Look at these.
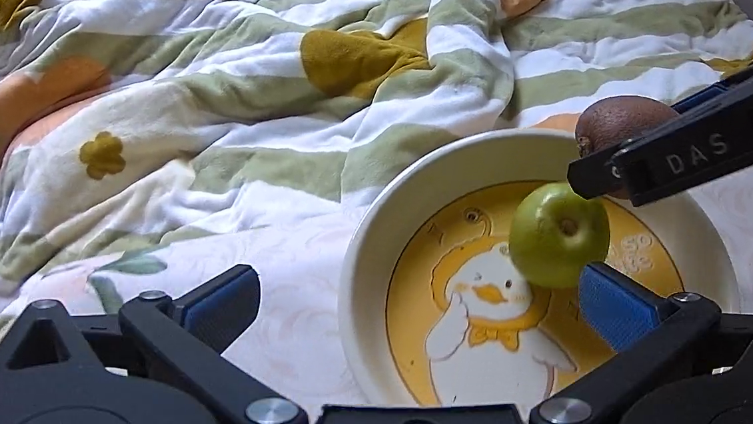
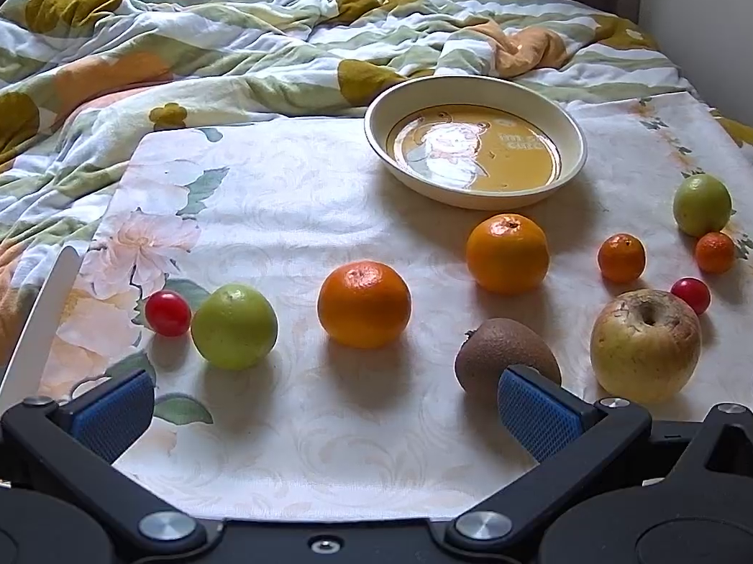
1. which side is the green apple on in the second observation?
Left.
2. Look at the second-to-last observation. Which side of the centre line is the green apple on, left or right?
Right.
